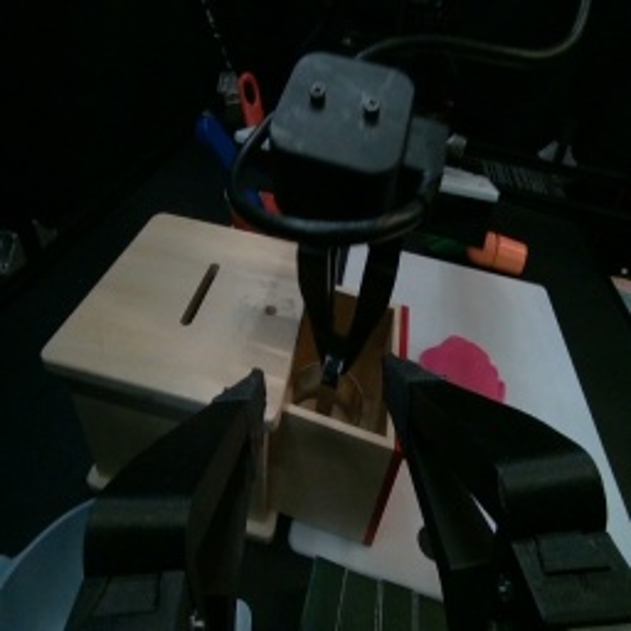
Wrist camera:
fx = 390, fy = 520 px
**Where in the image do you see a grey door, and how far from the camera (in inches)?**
No grey door in this image

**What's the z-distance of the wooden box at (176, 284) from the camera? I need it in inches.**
10.8

